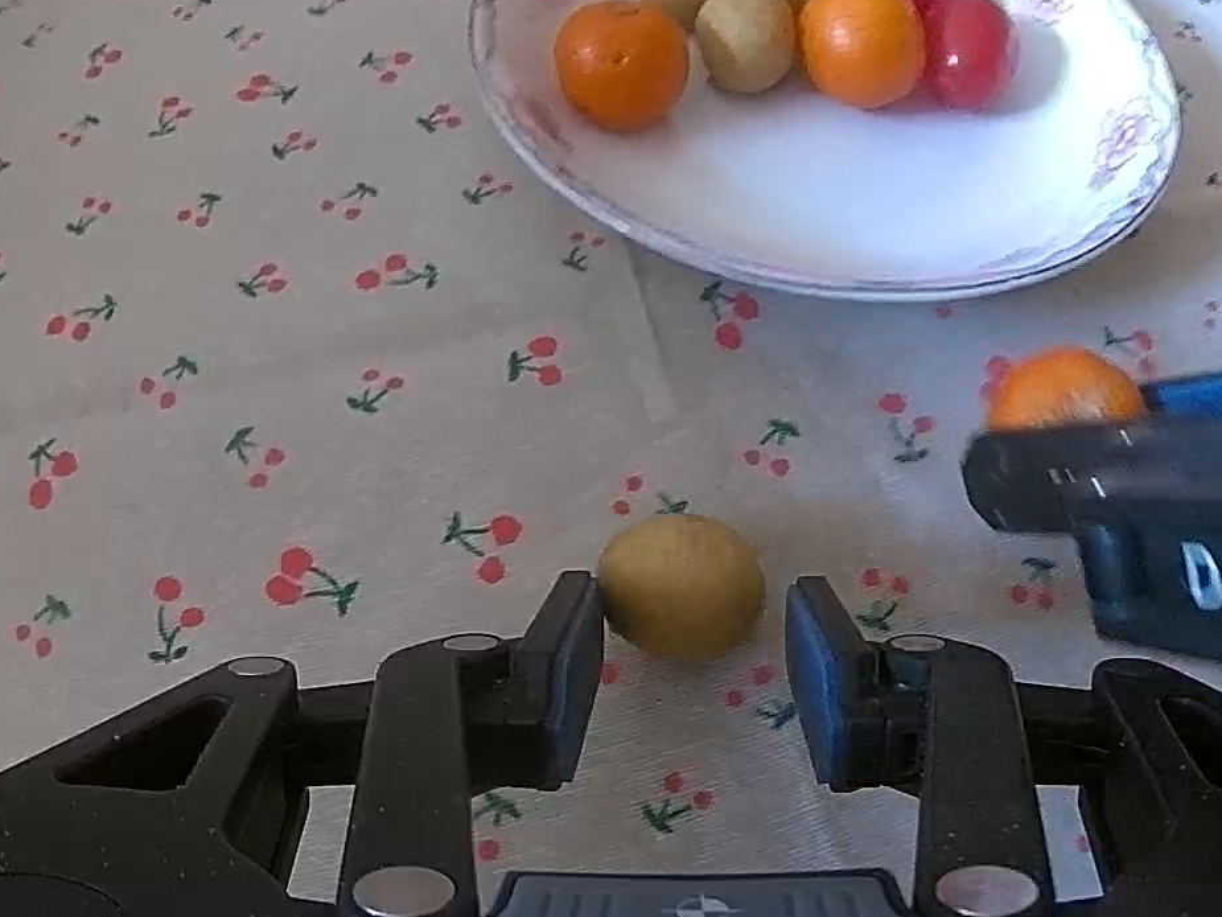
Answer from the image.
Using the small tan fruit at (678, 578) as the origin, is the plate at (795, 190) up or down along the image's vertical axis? up
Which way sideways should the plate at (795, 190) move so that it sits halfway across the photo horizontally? left
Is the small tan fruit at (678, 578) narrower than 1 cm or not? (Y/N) N
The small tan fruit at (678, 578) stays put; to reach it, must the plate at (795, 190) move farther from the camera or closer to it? closer
